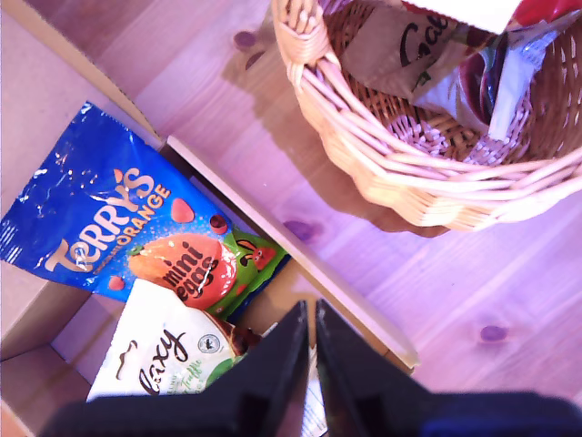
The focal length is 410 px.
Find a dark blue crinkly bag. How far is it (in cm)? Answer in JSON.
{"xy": [105, 216], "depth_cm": 24.8}
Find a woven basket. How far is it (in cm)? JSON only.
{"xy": [415, 163], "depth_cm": 17.6}
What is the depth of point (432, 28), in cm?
26.7
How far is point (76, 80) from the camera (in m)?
0.23
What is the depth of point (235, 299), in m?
0.29
